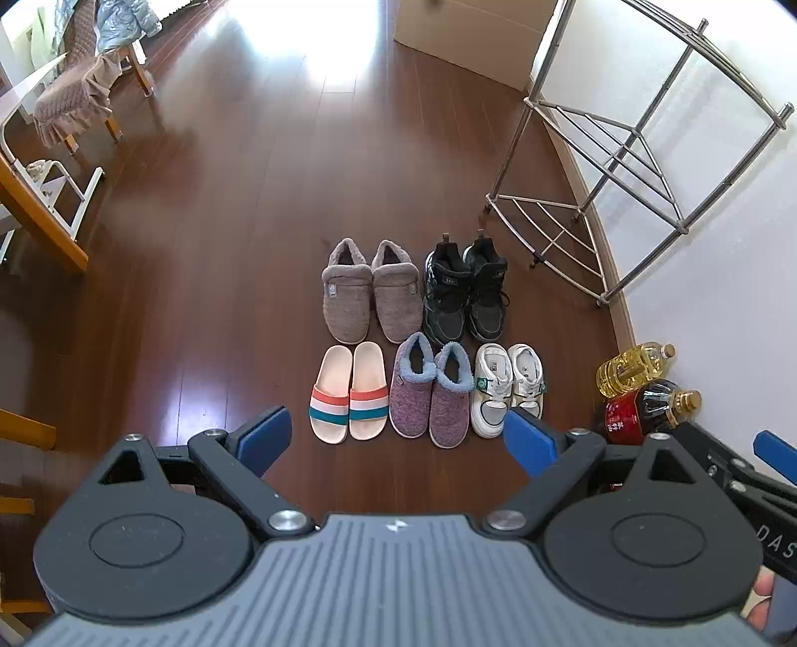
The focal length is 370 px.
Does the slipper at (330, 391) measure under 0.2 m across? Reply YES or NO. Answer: YES
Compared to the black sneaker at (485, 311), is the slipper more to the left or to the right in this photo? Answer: left
